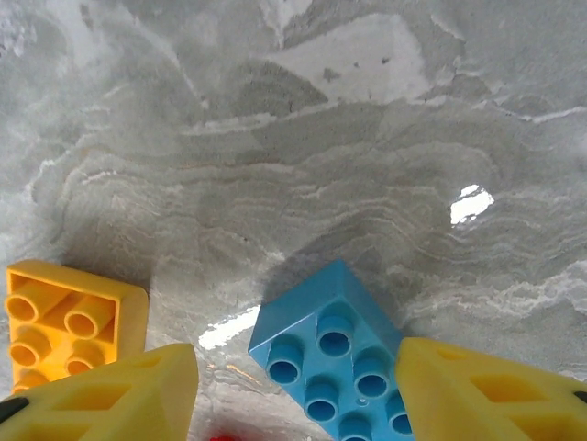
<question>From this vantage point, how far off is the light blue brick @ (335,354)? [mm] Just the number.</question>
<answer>90</answer>
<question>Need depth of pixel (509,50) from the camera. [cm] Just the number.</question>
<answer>8.1</answer>
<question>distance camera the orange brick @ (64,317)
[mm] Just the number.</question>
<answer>99</answer>
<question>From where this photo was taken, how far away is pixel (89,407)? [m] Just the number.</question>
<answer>0.071</answer>
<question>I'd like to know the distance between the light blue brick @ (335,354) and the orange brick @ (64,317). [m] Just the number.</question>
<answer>0.075</answer>
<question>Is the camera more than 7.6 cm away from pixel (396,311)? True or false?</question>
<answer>True</answer>
